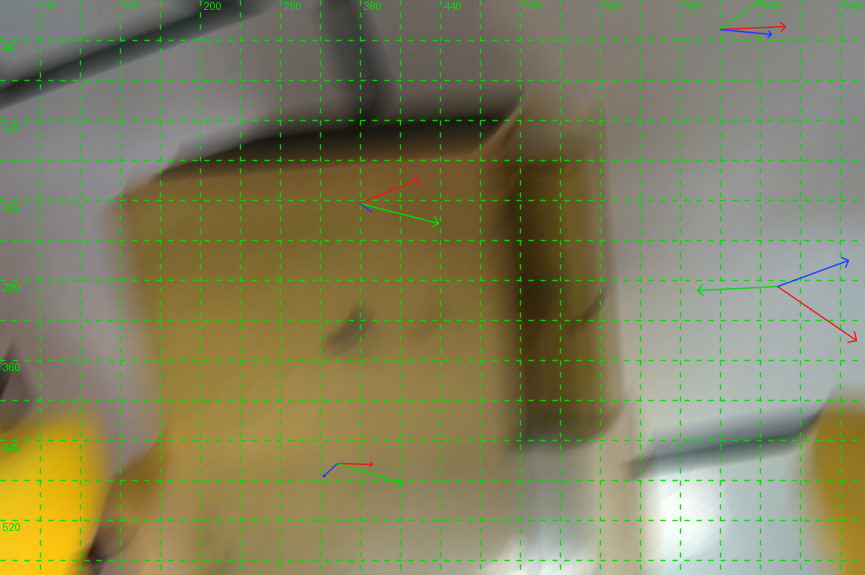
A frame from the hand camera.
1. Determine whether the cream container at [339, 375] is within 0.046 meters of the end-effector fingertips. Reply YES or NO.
YES
